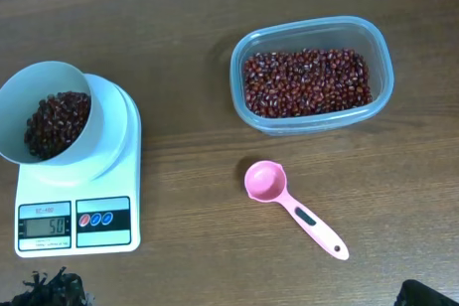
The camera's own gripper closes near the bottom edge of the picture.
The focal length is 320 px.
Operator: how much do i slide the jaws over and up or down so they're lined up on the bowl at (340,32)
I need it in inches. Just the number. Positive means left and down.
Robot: [-4.1, -2.7]
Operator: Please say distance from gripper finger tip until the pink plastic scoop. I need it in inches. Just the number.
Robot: 11.2
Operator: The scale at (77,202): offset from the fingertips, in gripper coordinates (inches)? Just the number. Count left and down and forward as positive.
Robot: [+7.8, +4.5, +10.2]
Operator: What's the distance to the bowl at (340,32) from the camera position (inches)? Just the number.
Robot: 13.8
